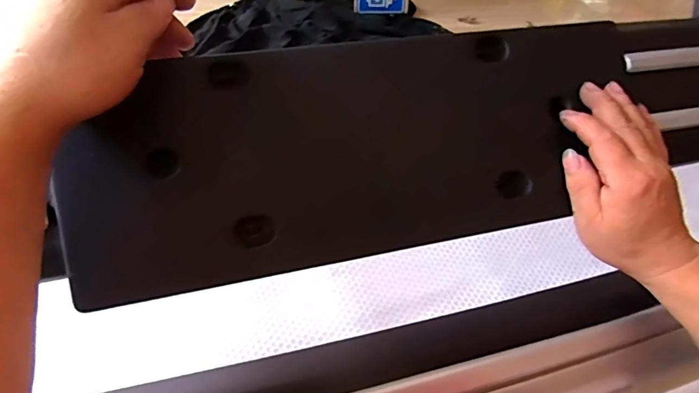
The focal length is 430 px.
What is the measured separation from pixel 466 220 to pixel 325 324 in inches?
14.62

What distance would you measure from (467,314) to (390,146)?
0.158 m

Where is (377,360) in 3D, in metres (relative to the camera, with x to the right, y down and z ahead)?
(0.021, 0.131, 0.337)

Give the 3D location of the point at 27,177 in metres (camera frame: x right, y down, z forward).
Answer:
(-0.174, -0.010, 0.216)

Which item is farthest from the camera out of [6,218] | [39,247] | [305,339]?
[305,339]

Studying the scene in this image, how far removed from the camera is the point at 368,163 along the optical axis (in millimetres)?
348

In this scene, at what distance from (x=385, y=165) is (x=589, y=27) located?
22.1cm

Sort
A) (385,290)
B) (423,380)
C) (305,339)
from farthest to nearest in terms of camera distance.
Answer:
(385,290), (305,339), (423,380)

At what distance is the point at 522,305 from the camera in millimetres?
385

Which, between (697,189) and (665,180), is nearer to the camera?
(665,180)

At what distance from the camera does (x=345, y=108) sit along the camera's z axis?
0.341m

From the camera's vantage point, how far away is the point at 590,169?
0.364 metres

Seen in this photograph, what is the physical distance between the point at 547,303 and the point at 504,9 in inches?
54.56

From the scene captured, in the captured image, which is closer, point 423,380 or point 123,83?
point 123,83

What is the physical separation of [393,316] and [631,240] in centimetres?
40.0

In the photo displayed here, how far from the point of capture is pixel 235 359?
0.604 m

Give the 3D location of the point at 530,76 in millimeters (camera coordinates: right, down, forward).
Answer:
(153, -101, 383)

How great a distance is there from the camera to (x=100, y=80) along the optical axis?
0.229 metres

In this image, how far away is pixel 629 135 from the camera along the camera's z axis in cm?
36.2

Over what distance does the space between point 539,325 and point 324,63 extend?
0.281m

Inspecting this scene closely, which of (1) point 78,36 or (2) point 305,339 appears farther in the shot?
(2) point 305,339

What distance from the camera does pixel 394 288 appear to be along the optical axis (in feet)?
2.342

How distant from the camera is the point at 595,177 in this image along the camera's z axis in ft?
1.185
